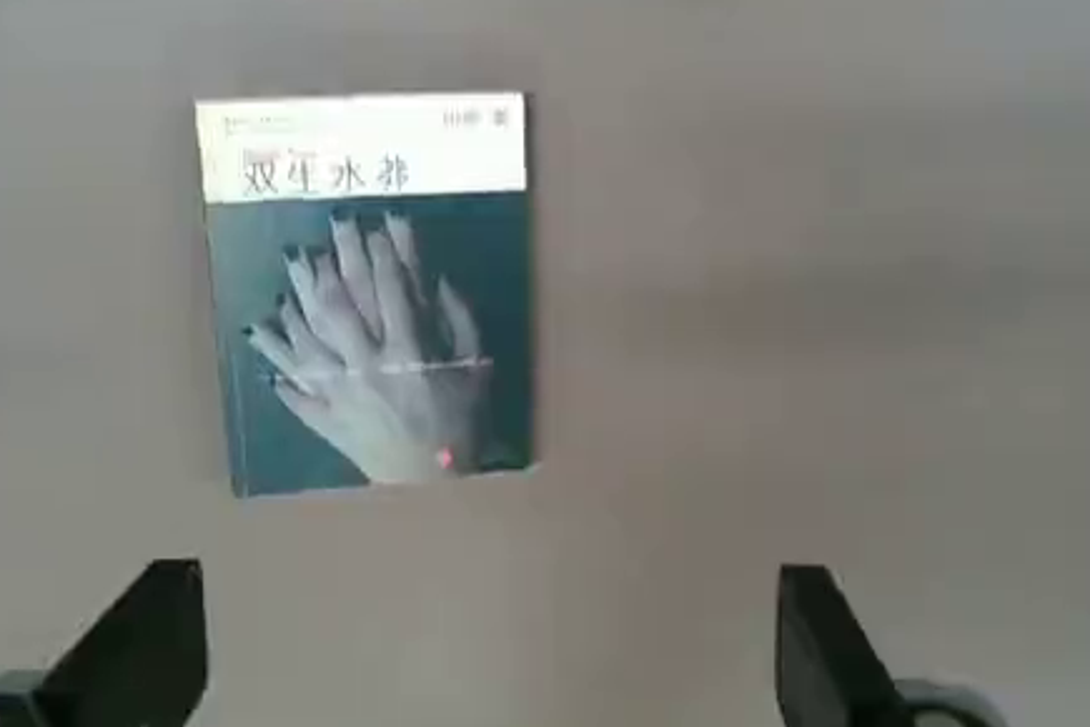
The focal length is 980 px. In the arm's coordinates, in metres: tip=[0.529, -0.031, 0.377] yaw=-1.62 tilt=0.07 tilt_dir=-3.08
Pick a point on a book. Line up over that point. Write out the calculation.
Book: pixel (369, 224)
Spot straight below the gripper: (539, 217)
Offset right in the image ≈ -0.088 m
Offset up in the image ≈ 0.001 m
Image right, in the arm's axes = (cos(yaw), sin(yaw)) = (cos(-1.62), sin(-1.62)) = (-0.049, -0.999)
Image up, in the arm's axes = (-sin(yaw), cos(yaw)) = (0.999, -0.049)
Move = offset right × image right + offset up × image up = -0.088 × (-0.049, -0.999) + 0.001 × (0.999, -0.049) = (0.005, 0.088) m
New position = tip + move = (0.529, -0.031) + (0.005, 0.088) = (0.534, 0.057) m
Length of the move = √(0.005² + 0.088²) = 0.088 m
Lined up before the move (within 0.02 m)? 0.088 ≥ 0.02, so no
